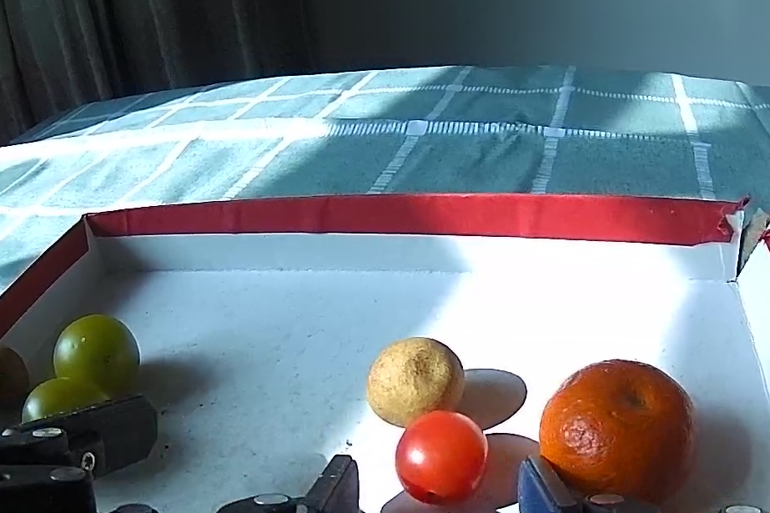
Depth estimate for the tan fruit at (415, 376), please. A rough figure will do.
The depth of the tan fruit at (415, 376) is 19 centimeters.
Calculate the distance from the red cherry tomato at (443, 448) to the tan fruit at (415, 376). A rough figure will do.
The segment joining the red cherry tomato at (443, 448) and the tan fruit at (415, 376) has a length of 3 centimeters.
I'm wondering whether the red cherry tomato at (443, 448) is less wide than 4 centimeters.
Yep
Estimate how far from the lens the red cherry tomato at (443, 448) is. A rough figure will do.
The range from the camera to the red cherry tomato at (443, 448) is 17 centimeters.
